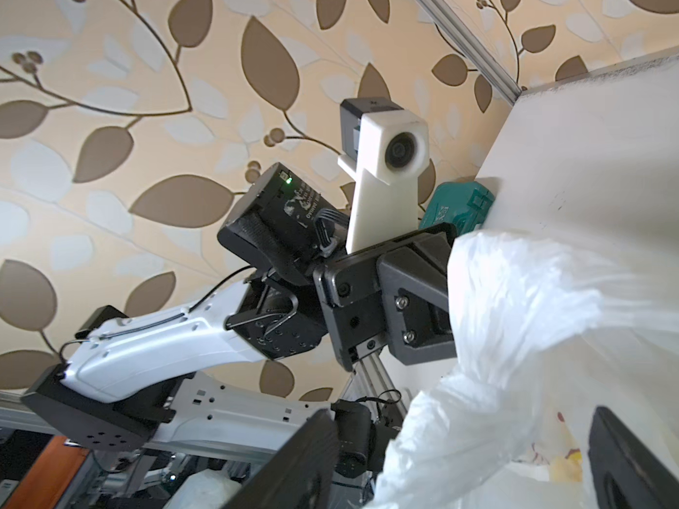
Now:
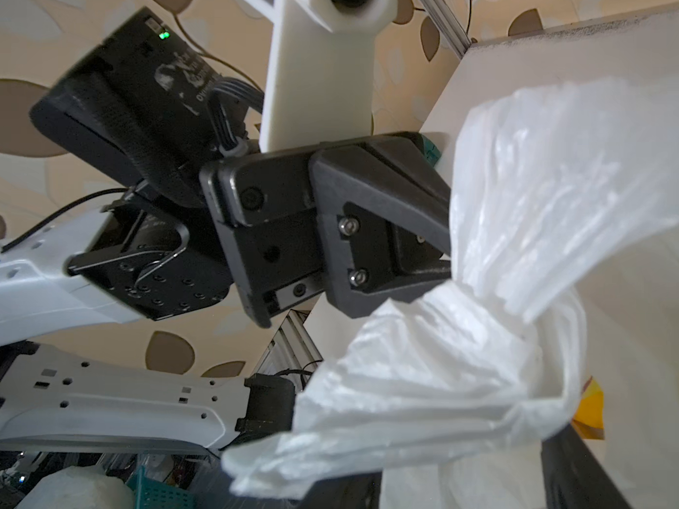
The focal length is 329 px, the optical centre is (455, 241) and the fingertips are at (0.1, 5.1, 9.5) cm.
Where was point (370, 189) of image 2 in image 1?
[414, 280]
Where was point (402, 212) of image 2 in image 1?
[434, 295]
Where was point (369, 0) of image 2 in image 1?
[411, 160]
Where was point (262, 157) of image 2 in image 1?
[350, 262]
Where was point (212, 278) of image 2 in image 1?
[310, 332]
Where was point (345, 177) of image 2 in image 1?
[399, 273]
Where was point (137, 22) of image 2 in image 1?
[275, 177]
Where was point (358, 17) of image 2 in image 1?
[405, 172]
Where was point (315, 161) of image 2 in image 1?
[380, 262]
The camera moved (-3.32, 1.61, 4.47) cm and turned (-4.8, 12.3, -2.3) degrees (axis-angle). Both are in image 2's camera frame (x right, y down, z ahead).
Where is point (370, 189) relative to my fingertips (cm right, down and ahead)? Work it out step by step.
Same point in image 1: (414, 280)
Lens distortion: small, but non-square pixels can throw off triangulation
Estimated depth ≈ 11.7 cm
Right of the camera ≈ -3.0 cm
Down from the camera ≈ -1.7 cm
From the fingertips = (right, down, depth) − fingertips = (-3.0, -1.7, 11.7) − (0.1, 5.1, 9.5) = (-3.1, -6.8, 2.2) cm
Between the fingers? no
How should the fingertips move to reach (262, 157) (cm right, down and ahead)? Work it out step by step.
Same point in image 1: (350, 262)
Lens distortion: small, but non-square pixels can throw off triangulation
Estimated depth ≈ 12.0 cm
Right of the camera ≈ -7.1 cm
Down from the camera ≈ -2.9 cm
From the fingertips = (right, down, depth) − fingertips = (-7.1, -2.9, 12.0) − (0.1, 5.1, 9.5) = (-7.2, -8.0, 2.5) cm
Between the fingers? no
